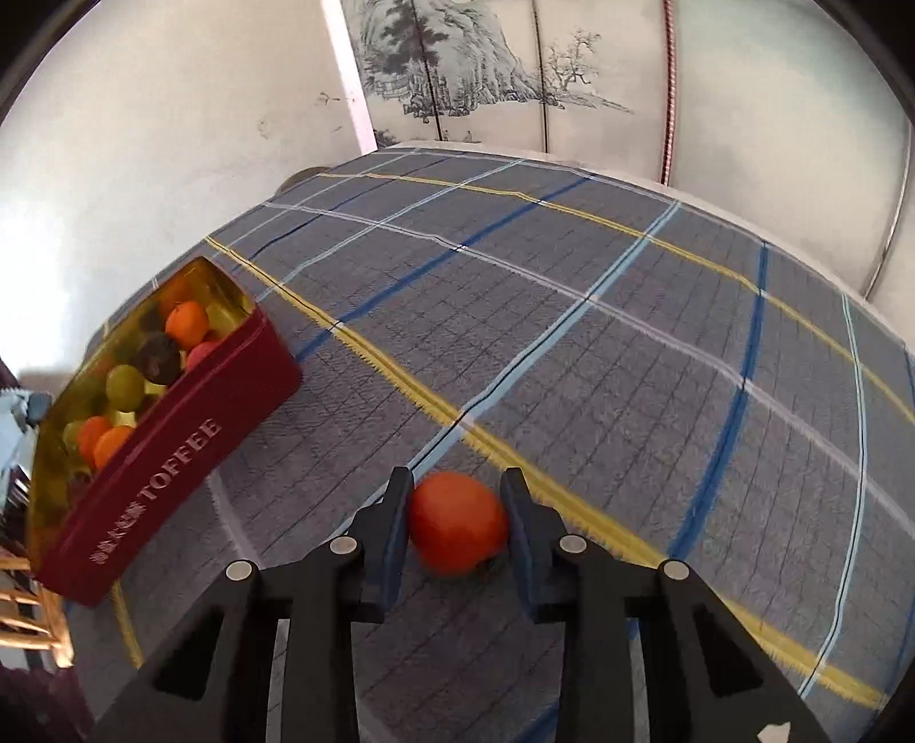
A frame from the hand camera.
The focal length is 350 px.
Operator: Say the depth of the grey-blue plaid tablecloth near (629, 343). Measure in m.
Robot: About 0.164 m from the camera.
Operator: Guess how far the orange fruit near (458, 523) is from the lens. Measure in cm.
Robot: It's roughly 9.3 cm from the lens.
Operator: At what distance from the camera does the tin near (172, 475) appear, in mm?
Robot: Roughly 129 mm from the viewpoint.
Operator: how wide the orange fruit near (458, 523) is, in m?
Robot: roughly 0.029 m
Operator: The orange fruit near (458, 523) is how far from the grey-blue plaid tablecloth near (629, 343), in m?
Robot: Around 0.129 m.
